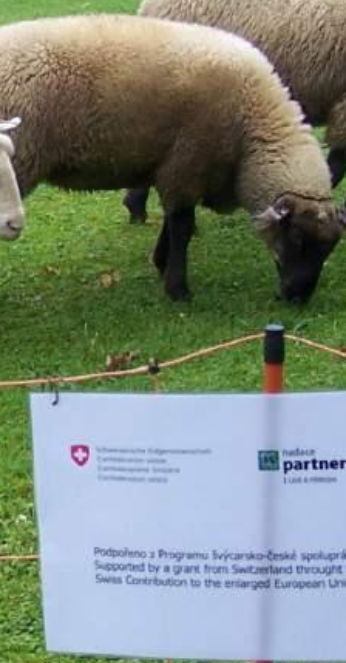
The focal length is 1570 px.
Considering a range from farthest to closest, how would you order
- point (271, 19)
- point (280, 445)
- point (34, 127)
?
point (271, 19) → point (34, 127) → point (280, 445)

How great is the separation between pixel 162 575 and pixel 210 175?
656 cm

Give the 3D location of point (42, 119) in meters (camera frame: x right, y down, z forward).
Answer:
(-0.75, -1.22, 9.06)

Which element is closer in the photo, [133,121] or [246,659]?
[246,659]

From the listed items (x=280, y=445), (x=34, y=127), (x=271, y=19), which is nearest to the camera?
(x=280, y=445)

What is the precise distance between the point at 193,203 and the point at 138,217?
1.73m

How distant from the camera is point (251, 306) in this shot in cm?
947

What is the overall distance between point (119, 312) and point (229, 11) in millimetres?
2621

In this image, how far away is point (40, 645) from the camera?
19.2 ft

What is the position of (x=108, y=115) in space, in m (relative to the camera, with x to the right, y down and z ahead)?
(-0.37, -1.26, 9.17)

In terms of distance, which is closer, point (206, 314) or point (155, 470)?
point (155, 470)

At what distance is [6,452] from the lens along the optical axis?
7.46 metres

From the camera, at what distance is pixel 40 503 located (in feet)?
10.6

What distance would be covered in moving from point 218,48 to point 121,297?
1619 millimetres

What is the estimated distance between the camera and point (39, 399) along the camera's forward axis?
10.3 feet

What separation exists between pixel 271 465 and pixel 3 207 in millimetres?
5539

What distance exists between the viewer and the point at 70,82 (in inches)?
358

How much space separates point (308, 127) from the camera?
976 cm

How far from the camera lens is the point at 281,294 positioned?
9547 mm

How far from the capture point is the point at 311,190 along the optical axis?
9487mm

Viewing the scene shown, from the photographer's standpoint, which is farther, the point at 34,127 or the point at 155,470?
the point at 34,127

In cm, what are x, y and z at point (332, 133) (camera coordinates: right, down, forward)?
(108, -134, 1075)

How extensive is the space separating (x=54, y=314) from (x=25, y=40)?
162 cm
